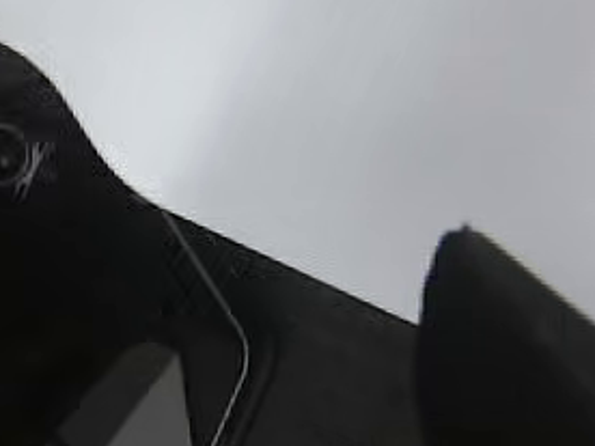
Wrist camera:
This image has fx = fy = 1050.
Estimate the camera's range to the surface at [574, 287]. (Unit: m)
Roughly 0.301 m.
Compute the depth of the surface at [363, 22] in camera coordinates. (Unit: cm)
Roughly 29.2 cm.
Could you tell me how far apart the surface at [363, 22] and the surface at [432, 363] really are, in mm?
Roughly 186 mm.
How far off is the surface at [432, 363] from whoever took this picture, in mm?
Roughly 121 mm.
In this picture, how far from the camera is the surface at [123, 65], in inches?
Roughly 11.7 in.
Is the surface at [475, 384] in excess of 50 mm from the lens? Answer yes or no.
Yes.
